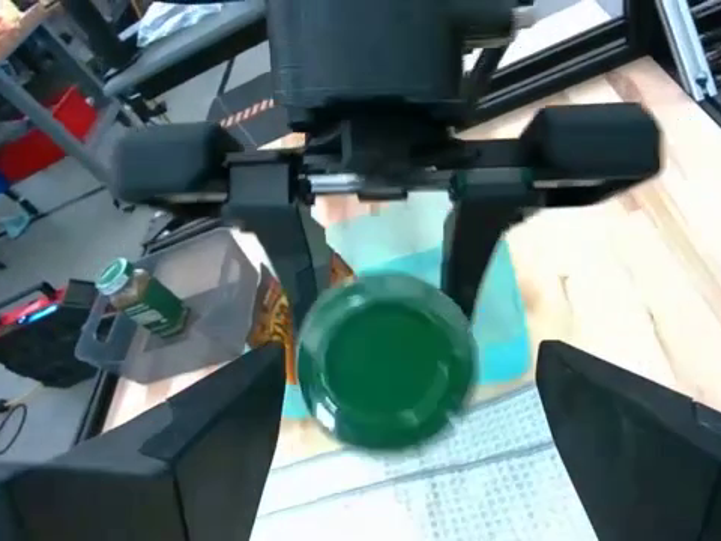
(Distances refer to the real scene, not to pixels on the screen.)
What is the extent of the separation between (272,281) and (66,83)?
10.914ft

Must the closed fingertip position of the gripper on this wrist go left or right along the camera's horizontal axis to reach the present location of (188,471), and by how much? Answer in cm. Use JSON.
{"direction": "left", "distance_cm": 3.4}

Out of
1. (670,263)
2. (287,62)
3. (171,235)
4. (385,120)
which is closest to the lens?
(287,62)

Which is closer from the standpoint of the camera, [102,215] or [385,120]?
[385,120]

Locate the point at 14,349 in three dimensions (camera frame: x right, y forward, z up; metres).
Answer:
(-1.366, 1.924, -0.312)

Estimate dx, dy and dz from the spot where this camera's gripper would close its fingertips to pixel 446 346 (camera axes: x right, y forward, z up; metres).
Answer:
(0.008, 0.006, 0.002)

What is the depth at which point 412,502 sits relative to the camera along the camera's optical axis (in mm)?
365

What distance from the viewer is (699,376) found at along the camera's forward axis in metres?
0.334

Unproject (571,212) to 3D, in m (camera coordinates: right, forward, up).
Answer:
(0.205, 0.469, 0.056)

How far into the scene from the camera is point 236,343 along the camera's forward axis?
0.535 metres

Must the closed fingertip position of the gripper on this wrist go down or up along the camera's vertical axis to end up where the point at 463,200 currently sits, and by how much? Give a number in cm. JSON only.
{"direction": "up", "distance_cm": 4.3}

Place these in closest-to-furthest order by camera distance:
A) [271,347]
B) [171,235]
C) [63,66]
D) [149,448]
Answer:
[149,448]
[271,347]
[171,235]
[63,66]

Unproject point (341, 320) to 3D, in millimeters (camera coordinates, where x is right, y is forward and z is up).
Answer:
(-5, 118, -12)

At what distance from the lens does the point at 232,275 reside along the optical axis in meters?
0.546

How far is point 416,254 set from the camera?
0.525 metres

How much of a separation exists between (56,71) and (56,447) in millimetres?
2364

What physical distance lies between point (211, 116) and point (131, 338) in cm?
284.1

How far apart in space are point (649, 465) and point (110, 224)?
3334mm

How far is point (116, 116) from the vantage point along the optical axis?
3.308 meters

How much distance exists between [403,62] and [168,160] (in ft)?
0.291

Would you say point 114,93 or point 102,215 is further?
point 102,215

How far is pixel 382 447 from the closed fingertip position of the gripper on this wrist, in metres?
0.024

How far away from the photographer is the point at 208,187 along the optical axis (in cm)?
17.1

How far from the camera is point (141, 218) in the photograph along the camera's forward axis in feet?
9.355

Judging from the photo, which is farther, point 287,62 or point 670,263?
point 670,263

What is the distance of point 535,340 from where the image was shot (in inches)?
15.92

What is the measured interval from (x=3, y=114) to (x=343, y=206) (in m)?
3.341
